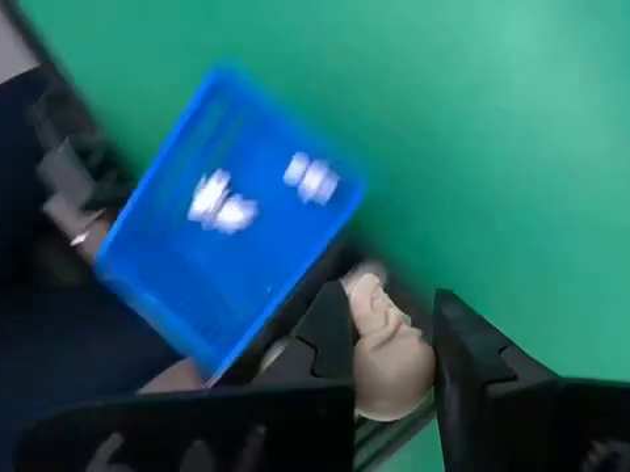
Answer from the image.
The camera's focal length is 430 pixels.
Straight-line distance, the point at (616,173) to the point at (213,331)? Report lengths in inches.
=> 11.2
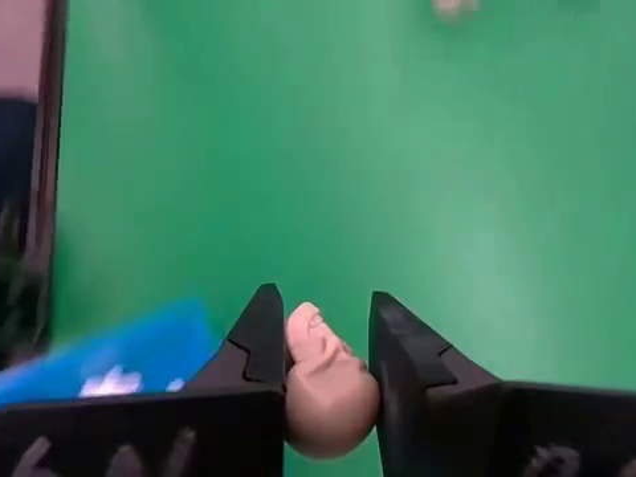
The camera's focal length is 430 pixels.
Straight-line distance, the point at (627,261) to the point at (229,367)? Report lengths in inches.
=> 10.9
